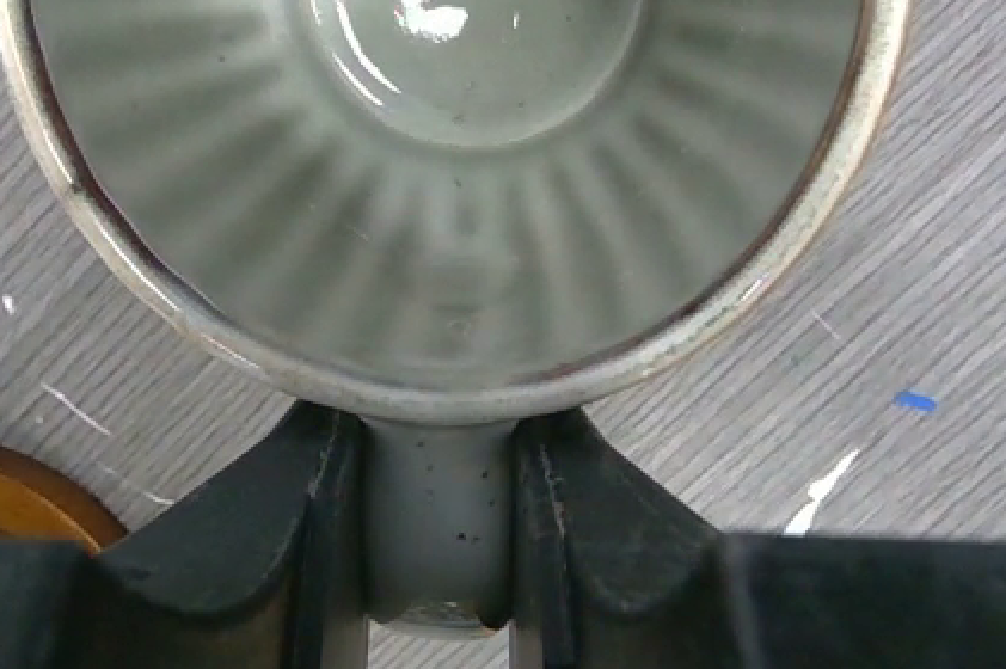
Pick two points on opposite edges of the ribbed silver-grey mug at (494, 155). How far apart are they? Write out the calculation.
Physical size ≈ 8.3 cm
Opposite edges: (37, 155), (863, 155)
Apparent size = 863 - 37 = 826 px
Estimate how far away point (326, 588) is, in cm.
9.5
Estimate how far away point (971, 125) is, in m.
0.19
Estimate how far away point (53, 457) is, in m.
0.21
